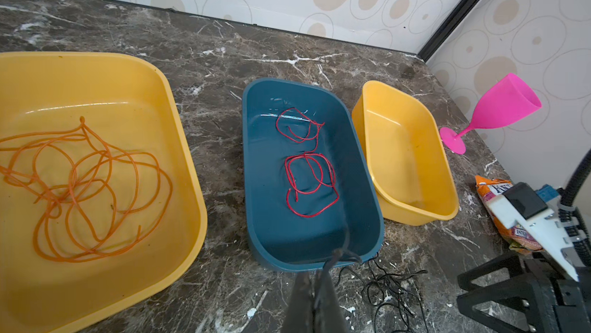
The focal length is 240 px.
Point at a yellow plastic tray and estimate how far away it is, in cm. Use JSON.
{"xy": [38, 299], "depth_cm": 19.2}
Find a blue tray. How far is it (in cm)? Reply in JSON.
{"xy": [292, 243], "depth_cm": 29.6}
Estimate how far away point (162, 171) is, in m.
0.279
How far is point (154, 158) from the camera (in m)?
0.283
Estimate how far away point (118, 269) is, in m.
0.220
